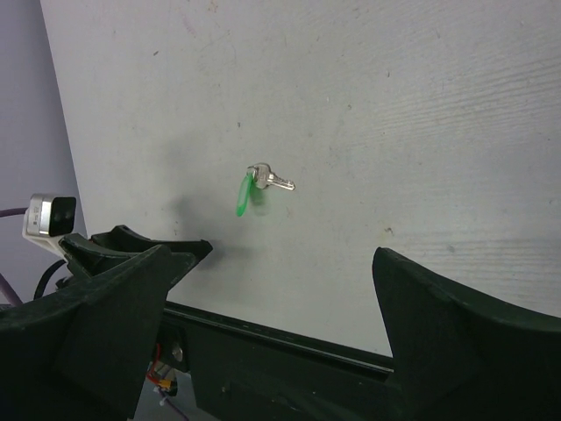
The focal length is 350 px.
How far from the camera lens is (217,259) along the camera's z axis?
1.387ft

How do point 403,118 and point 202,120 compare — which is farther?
point 202,120

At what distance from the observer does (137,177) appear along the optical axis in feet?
1.748

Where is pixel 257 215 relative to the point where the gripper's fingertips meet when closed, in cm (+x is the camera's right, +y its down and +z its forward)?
(-1.9, -1.3, 21.3)

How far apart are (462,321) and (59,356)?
8.8 cm

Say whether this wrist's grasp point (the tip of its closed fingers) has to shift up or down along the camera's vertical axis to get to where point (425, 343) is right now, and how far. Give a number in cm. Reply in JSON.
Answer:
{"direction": "down", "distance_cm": 1.9}

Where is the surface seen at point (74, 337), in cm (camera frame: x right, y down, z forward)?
(-4.5, 2.8, 7.6)

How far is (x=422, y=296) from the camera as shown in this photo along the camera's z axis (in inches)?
3.90

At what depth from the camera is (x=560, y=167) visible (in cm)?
19.1

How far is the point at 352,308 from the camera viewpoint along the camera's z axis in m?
0.300

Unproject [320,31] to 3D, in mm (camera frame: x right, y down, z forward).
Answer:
(34, -145, 278)

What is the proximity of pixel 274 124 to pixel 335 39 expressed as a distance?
0.091 meters

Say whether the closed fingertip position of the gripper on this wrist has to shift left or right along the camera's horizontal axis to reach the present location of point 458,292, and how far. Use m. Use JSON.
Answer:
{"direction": "right", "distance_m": 0.051}

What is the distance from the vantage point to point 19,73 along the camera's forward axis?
0.693m

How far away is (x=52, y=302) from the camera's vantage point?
8.4cm

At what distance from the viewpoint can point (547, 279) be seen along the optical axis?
203 millimetres

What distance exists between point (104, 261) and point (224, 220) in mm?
133

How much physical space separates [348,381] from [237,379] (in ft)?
0.567

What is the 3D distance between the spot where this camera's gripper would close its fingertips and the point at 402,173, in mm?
146

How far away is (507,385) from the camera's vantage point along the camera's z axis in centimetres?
6.4

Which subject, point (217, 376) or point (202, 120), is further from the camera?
point (217, 376)

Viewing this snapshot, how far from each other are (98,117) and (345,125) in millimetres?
493

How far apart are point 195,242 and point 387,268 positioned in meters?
0.312

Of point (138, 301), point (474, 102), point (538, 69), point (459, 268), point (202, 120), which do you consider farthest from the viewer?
point (202, 120)

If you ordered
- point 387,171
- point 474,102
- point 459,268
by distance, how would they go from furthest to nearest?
point 387,171 > point 459,268 > point 474,102

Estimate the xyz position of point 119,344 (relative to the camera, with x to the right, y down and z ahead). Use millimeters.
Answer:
(-46, 39, 98)

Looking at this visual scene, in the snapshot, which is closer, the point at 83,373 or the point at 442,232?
the point at 83,373
